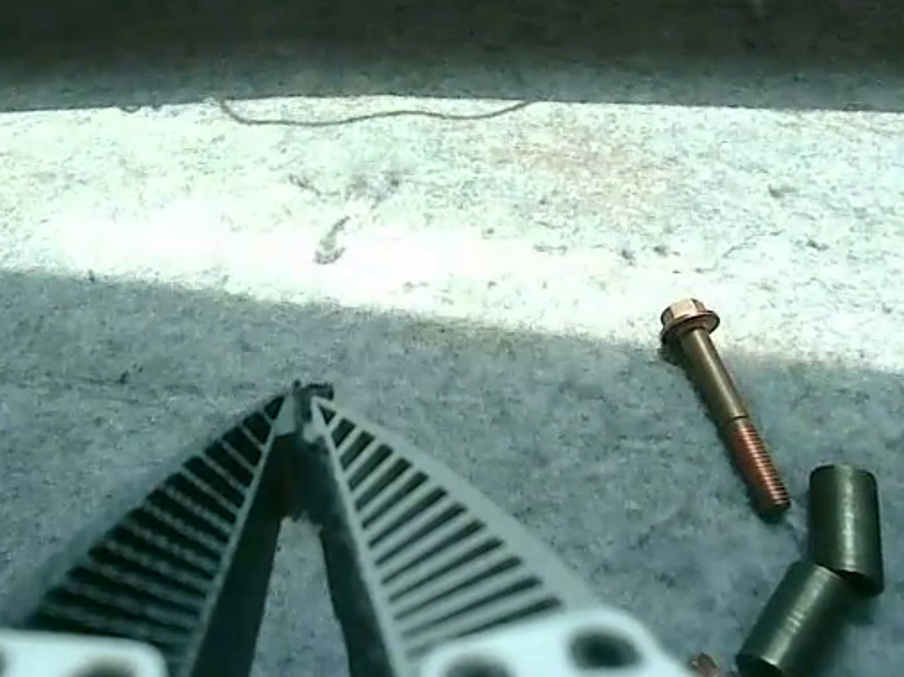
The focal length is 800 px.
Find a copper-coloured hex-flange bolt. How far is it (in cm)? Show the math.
Location: (688, 320)
Endpoints: (675, 302), (789, 505)
Apparent size = √((789 - 675)² + (505 - 302)²) = 233 px
Actual size ≈ 7.3 cm
Distance from the camera = focal length × actual size / apparent size = 800 × 7.3 / 233 = 25.1 cm
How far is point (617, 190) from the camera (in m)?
0.341
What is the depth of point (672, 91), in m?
0.379
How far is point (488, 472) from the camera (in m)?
0.262
